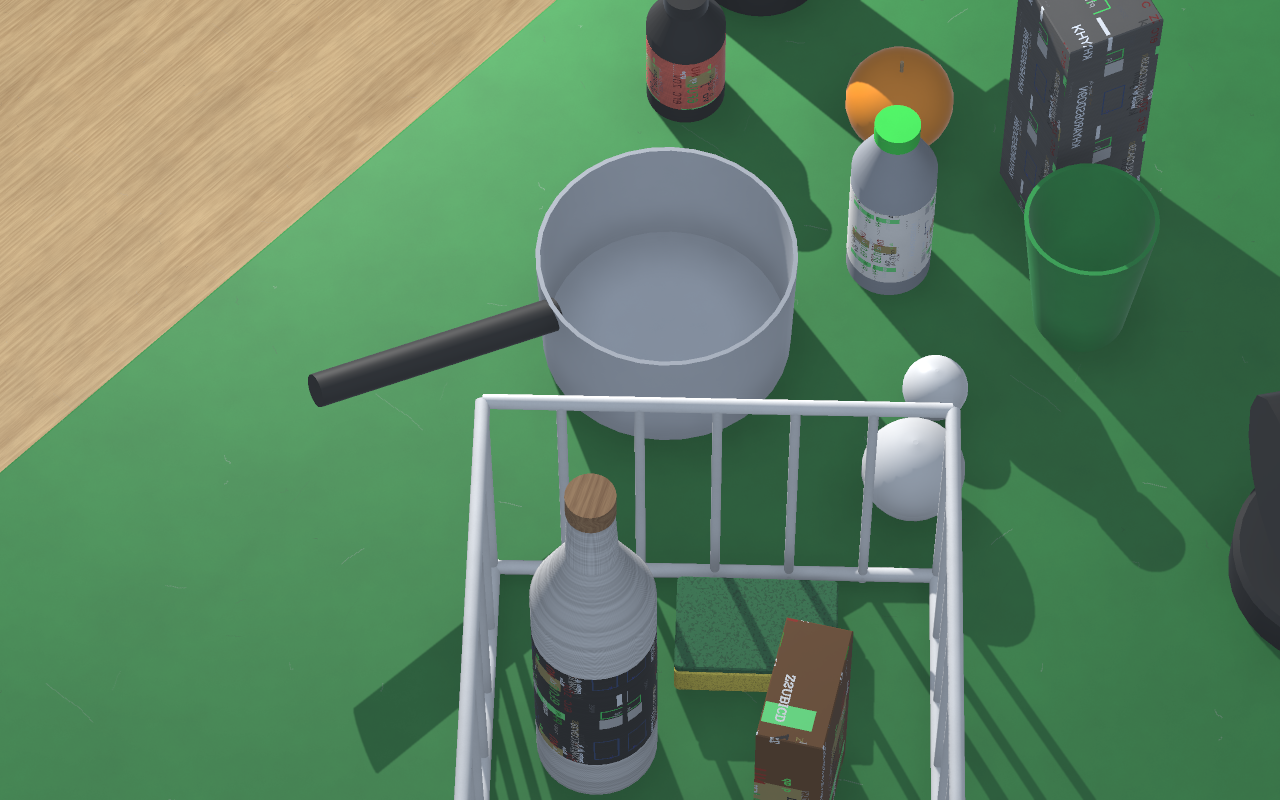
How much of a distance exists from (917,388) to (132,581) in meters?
0.522

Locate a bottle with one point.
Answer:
(892, 205)

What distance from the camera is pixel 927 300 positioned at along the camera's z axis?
308.9cm

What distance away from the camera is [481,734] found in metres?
2.871

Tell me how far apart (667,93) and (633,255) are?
120 mm

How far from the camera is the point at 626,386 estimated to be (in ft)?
9.783

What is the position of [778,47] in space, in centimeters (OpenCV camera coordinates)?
(9.6, -24.3, 320.0)

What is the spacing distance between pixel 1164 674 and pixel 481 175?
1.921 ft

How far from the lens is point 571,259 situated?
10.128ft

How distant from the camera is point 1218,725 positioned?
114.92 inches

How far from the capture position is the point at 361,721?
292.3cm

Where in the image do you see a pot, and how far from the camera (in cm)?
(637, 294), 308.8 cm

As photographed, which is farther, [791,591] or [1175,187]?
[1175,187]

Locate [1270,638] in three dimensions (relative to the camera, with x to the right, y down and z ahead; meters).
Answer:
(0.400, 0.151, 2.940)

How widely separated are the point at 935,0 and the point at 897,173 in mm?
271

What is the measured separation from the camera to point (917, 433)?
2957mm

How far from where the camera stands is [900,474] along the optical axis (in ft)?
9.675
